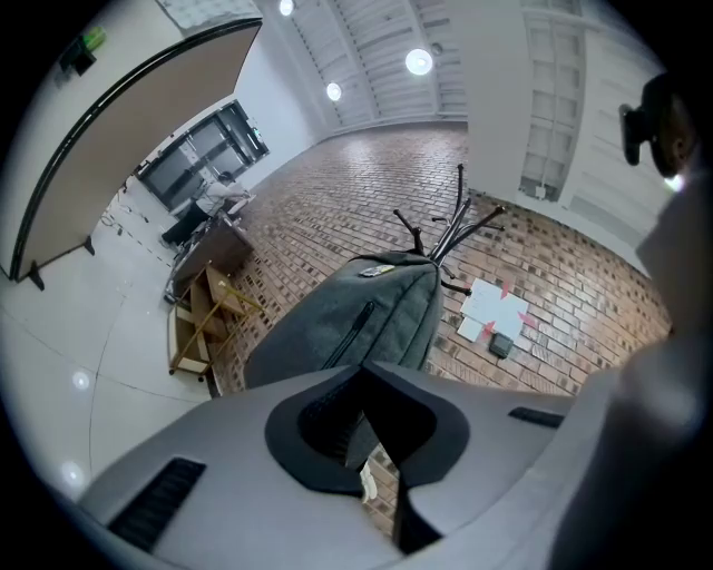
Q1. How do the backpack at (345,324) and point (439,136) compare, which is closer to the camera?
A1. backpack at (345,324)

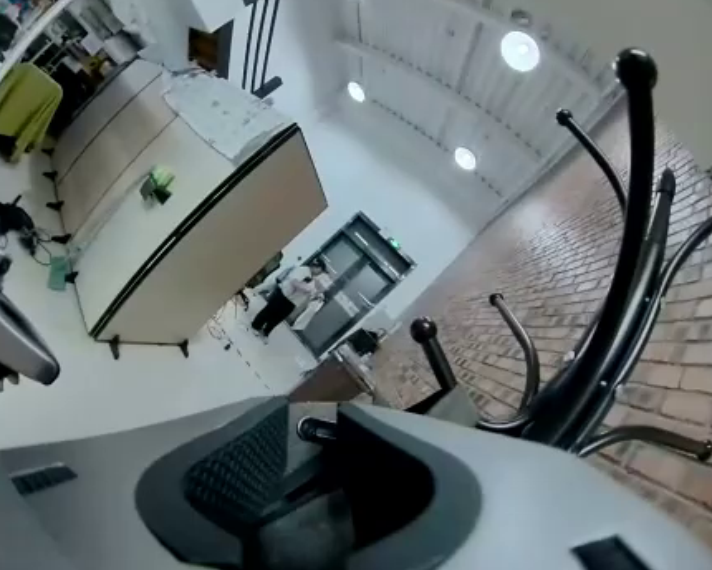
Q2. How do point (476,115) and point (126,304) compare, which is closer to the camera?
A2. point (126,304)

